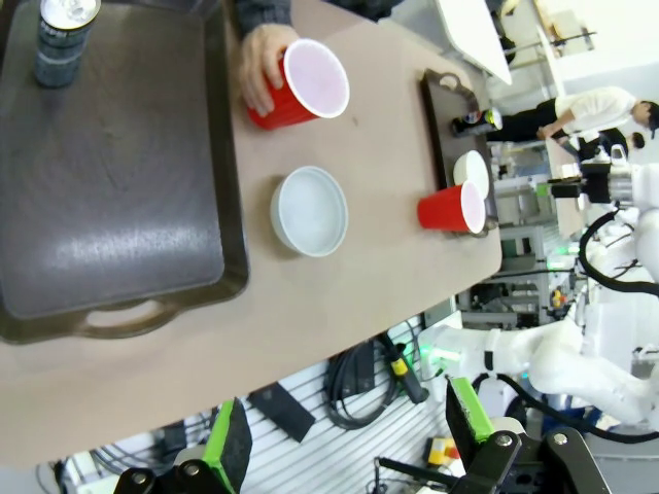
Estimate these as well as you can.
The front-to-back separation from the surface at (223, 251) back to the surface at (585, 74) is 223.0 cm.
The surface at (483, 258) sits 103.3 cm from the camera.
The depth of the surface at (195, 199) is 42.0 cm.
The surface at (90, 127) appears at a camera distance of 32.1 cm.
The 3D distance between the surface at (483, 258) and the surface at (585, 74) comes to 319.1 cm.
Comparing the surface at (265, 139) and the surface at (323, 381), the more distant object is the surface at (323, 381).
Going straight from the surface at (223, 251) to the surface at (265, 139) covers 16.7 cm.
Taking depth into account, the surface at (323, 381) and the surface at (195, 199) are 52.0 cm apart.
